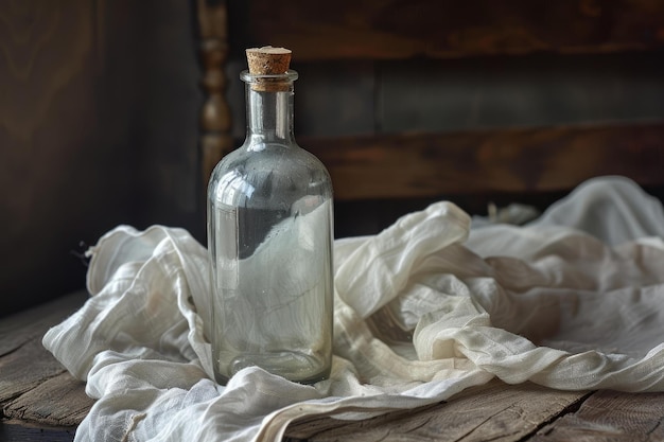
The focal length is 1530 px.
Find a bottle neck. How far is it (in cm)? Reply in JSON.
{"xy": [269, 115], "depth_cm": 102.9}
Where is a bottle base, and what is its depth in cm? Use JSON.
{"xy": [280, 367], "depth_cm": 104.5}
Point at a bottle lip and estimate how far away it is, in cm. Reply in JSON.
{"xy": [268, 77], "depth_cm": 100.8}
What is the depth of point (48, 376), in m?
1.102
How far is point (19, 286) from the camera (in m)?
1.342
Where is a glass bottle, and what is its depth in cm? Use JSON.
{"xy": [272, 241], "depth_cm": 104.1}
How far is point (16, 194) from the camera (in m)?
1.324
